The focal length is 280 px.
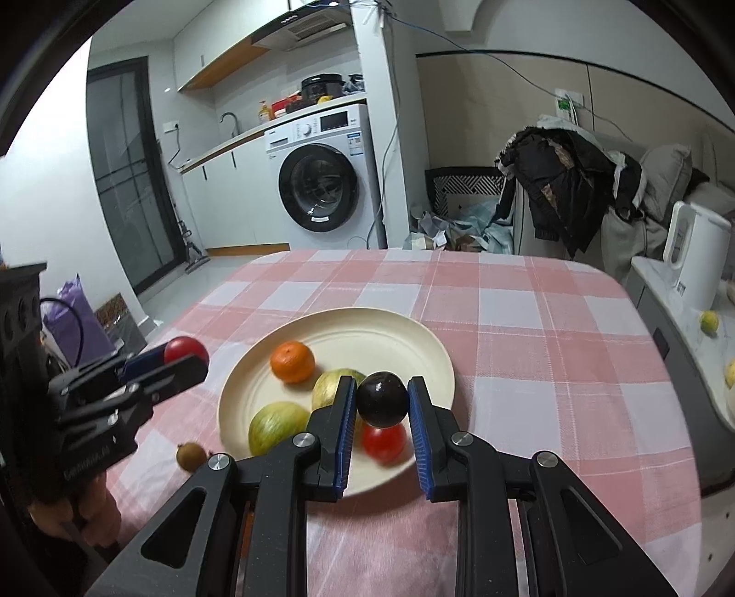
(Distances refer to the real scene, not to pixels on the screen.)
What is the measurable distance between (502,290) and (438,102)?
5.704ft

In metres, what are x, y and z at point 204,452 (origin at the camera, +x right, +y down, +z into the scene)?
(-0.156, 0.120, 0.192)

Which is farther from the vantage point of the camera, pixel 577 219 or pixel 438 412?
pixel 577 219

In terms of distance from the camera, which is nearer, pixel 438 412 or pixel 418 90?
pixel 438 412

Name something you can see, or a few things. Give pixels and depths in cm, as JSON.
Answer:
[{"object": "small red tomato", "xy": [385, 442], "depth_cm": 17.6}, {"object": "dark plum", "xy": [382, 398], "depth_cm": 11.3}]

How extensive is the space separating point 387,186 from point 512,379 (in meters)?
1.381

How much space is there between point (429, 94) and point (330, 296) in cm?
178.5

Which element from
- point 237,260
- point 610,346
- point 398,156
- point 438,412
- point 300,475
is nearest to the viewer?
point 300,475

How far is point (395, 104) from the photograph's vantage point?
1114 mm

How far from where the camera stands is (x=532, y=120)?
1.255m

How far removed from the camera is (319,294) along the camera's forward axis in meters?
0.414

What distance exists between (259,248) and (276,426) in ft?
7.205

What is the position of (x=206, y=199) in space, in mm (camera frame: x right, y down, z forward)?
(-1526, -1035, 1967)

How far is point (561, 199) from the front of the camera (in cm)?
76.3

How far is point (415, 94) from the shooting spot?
132.7 centimetres

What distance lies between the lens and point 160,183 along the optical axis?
1.761 meters

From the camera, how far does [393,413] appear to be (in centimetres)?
11.4

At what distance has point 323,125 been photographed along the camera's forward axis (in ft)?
3.968
